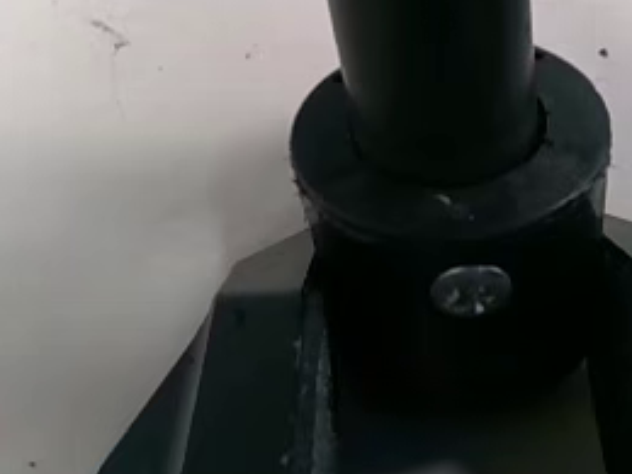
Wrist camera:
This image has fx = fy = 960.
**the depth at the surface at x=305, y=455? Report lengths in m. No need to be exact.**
0.07 meters

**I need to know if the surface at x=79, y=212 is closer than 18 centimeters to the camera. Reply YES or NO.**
YES

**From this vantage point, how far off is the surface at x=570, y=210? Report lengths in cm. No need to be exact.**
8 centimeters

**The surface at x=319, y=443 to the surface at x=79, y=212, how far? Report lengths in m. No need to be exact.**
0.05 meters

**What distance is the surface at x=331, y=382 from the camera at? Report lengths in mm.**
88 millimeters

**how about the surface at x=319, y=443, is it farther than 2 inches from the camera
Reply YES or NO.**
YES

